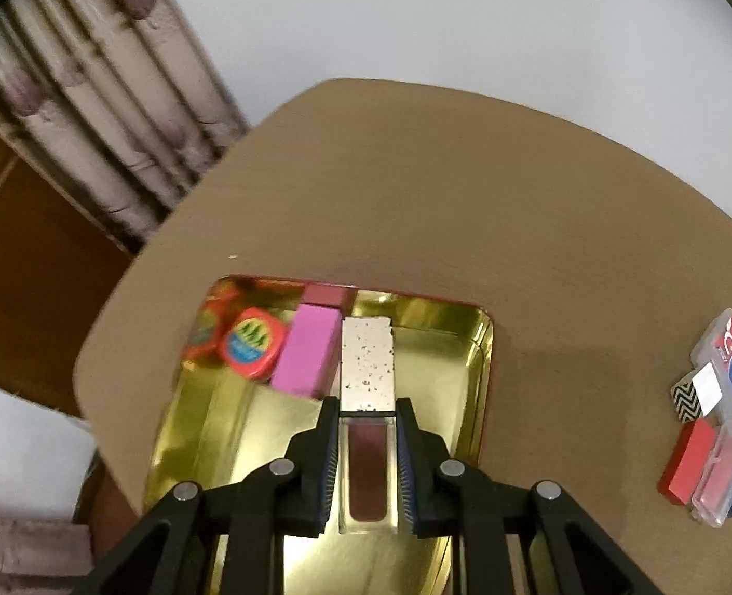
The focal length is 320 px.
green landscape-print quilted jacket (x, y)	Not in view.
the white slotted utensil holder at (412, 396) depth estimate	No white slotted utensil holder in this image.
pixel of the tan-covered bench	(423, 195)
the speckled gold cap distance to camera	110 mm.
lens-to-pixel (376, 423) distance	107 mm.
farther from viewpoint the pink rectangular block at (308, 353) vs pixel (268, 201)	Pixel (268, 201).
